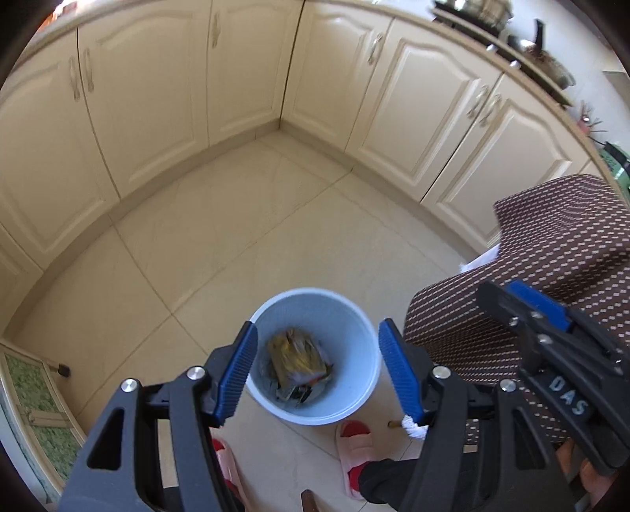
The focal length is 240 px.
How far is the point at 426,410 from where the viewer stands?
0.200 feet

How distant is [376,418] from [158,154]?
1.102 metres

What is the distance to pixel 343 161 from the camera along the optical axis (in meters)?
1.061

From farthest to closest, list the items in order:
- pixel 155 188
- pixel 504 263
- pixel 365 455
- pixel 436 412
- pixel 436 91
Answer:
pixel 155 188 → pixel 436 91 → pixel 365 455 → pixel 504 263 → pixel 436 412

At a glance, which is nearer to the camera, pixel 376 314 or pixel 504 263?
pixel 504 263

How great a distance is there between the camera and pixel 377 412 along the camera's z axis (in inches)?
22.50

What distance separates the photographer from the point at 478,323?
298 millimetres

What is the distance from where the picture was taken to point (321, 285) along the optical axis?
739mm

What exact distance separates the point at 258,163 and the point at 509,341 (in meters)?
1.046

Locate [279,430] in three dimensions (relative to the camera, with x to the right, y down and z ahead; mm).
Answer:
(-93, 418, 499)

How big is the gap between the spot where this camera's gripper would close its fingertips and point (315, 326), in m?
0.431

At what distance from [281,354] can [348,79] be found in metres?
0.978

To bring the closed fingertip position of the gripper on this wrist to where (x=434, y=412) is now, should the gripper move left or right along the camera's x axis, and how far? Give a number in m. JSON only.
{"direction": "right", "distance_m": 0.038}

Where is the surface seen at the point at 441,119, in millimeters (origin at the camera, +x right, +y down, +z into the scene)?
(429, -497, 650)

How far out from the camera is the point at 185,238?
710 millimetres

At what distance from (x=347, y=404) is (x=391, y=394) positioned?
318mm

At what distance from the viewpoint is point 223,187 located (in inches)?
33.68

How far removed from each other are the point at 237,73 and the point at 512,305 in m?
1.019

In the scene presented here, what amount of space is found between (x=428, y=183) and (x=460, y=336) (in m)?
0.705

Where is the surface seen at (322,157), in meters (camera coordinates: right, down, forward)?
(0.027, -0.505, 1.086)

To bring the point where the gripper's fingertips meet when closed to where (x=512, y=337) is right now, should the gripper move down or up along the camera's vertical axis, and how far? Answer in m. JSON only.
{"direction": "down", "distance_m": 0.073}

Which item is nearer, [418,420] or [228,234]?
[418,420]

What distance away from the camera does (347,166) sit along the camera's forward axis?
1.064 metres

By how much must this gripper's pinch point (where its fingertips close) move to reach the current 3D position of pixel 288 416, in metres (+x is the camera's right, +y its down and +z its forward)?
(-0.043, 0.198, 0.183)

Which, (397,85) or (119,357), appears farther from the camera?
(397,85)

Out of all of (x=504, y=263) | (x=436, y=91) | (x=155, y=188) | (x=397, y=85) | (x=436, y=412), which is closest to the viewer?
(x=436, y=412)

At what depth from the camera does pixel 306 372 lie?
1.667ft
